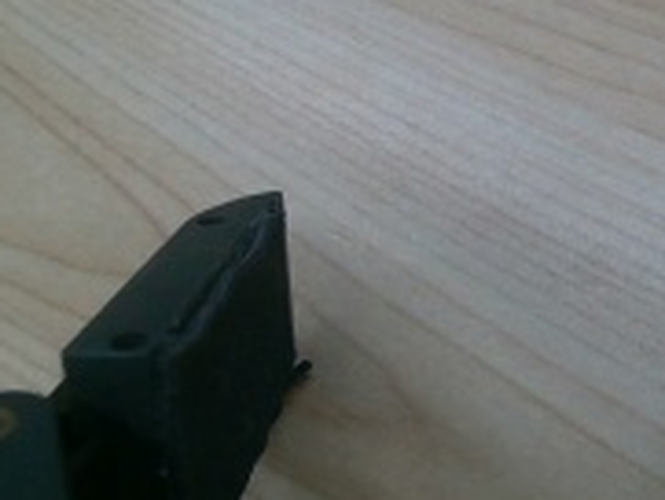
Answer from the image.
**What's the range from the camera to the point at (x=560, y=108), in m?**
~0.122 metres

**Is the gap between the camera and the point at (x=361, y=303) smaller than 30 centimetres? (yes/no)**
Yes

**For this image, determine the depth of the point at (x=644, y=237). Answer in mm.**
~111 millimetres

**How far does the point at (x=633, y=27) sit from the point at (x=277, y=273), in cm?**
~7.9 centimetres

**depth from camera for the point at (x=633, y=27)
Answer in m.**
~0.126 metres

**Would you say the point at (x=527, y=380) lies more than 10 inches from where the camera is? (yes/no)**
No

